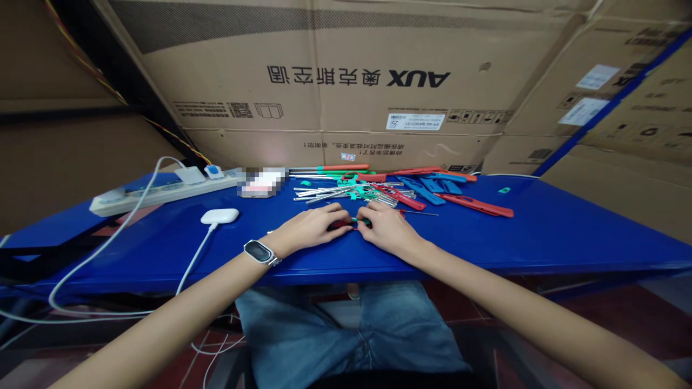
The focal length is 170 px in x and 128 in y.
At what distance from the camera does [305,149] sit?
501 millimetres

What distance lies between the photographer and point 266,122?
0.432 m

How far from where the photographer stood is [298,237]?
0.855ft

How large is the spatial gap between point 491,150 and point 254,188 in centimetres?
70.8

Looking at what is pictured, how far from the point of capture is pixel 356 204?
42.3cm

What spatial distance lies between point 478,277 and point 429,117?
17.83 inches

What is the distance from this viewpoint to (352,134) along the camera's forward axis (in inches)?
18.32

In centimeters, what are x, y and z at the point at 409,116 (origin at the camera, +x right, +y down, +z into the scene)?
(14.5, -25.6, 43.3)

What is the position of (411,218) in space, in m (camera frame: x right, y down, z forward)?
(0.133, 0.071, 0.386)

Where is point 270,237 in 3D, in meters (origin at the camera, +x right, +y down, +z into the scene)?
(-0.122, 0.085, 0.261)

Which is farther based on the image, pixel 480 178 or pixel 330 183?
pixel 480 178

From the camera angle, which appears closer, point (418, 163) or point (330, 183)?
point (330, 183)

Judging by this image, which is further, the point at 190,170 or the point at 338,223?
the point at 190,170

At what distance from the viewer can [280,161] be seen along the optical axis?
0.533 meters

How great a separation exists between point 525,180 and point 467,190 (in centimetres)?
24.8

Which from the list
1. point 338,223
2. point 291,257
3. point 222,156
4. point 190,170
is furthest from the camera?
point 222,156

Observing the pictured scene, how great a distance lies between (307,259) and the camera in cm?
29.4

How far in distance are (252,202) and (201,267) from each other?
195 millimetres

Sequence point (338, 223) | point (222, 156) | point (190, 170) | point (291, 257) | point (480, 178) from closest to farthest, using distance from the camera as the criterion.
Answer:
point (291, 257)
point (338, 223)
point (190, 170)
point (222, 156)
point (480, 178)

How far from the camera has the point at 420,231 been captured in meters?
0.371

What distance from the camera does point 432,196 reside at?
17.52 inches

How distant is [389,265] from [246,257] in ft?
0.706

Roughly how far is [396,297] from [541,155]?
0.723m
